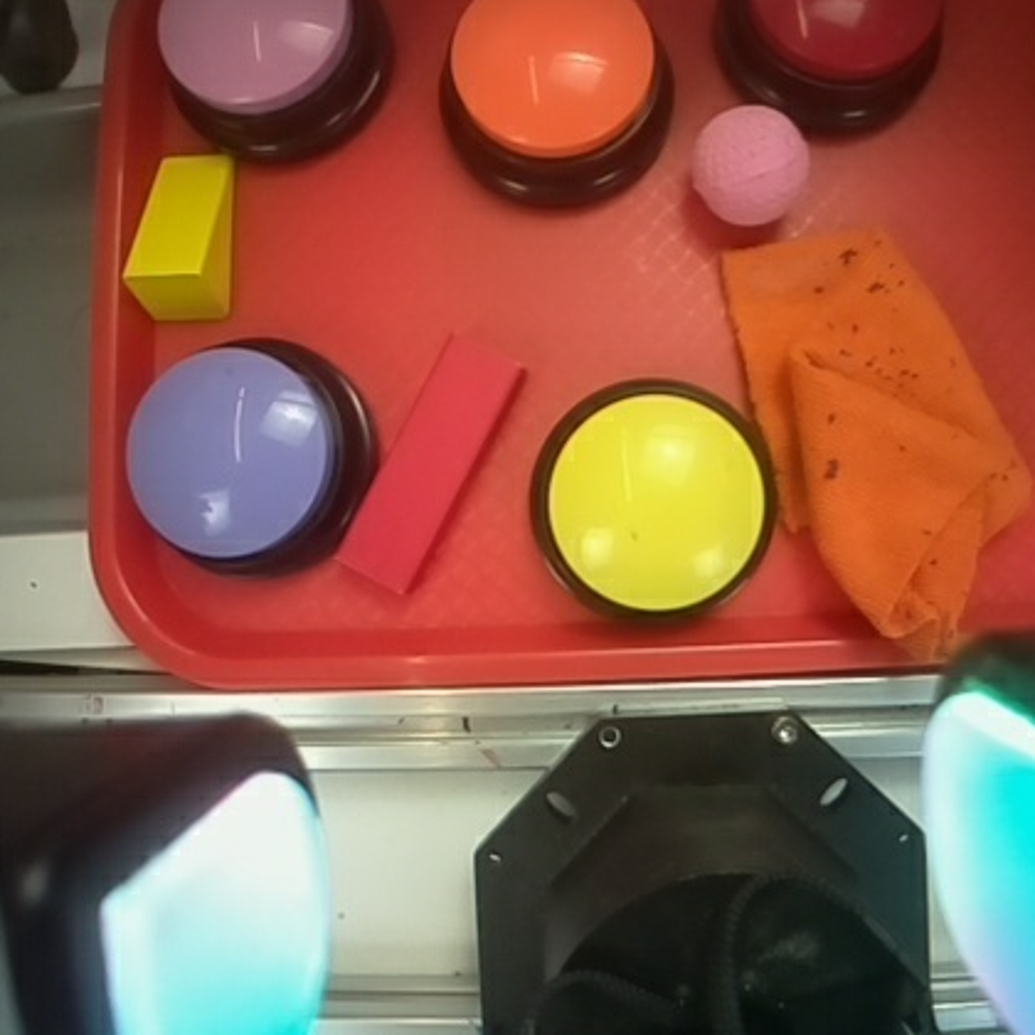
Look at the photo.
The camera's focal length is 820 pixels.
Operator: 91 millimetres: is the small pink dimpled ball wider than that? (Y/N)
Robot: N
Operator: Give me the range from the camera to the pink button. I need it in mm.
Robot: roughly 272 millimetres
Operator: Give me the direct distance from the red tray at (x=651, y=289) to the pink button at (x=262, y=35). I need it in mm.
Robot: roughly 162 millimetres
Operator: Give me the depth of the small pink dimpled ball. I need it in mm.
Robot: roughly 275 millimetres
